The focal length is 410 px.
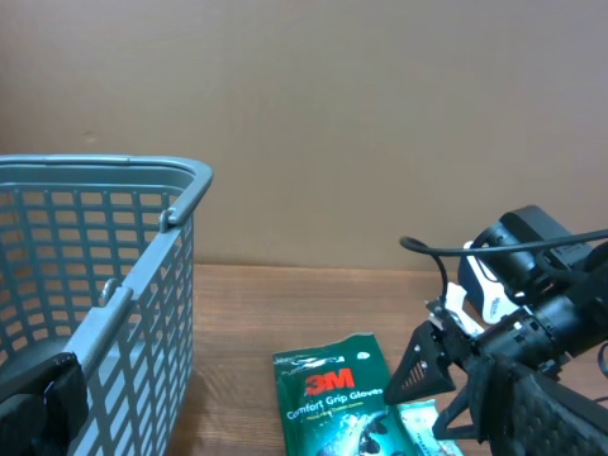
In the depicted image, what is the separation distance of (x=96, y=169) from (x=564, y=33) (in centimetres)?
66.6

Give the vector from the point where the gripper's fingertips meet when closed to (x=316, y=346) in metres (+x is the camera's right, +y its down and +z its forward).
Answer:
(0.022, 0.136, 0.496)

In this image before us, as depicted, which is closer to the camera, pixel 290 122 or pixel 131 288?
pixel 131 288

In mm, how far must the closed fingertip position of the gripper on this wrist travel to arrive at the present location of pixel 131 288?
150

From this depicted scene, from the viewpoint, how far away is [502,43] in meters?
0.618

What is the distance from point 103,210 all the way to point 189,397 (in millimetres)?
249

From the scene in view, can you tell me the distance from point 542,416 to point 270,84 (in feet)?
2.096

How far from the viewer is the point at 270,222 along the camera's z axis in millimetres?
754

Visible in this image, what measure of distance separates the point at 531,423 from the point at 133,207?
45.4cm

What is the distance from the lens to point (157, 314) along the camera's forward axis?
1.062 feet

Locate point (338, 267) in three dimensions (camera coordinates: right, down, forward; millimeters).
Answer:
(65, 76, 786)

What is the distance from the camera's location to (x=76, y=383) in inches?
3.51

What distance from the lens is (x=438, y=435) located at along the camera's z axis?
16.79 inches

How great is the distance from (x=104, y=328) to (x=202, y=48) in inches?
21.68

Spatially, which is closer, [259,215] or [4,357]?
[4,357]

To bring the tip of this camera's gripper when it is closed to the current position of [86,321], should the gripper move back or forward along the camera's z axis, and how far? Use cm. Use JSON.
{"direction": "forward", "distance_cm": 9.9}

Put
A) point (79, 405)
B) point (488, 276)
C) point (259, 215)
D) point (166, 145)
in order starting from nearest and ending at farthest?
point (79, 405) < point (488, 276) < point (166, 145) < point (259, 215)

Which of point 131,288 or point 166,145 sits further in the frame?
point 166,145

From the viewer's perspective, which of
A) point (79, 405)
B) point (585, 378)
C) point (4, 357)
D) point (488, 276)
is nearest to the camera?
point (79, 405)

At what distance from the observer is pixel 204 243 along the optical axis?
776mm

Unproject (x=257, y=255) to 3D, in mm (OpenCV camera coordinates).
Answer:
(-89, 52, 783)

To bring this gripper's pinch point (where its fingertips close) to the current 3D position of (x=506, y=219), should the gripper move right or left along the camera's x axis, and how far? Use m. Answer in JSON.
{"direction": "right", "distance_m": 0.188}

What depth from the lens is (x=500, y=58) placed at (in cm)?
62.6

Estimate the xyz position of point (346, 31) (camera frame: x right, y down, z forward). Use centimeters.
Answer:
(6.2, -29.3, 61.5)

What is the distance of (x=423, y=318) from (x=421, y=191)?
0.216 metres

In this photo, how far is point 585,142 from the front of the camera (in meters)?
0.678

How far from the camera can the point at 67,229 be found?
1.635 ft
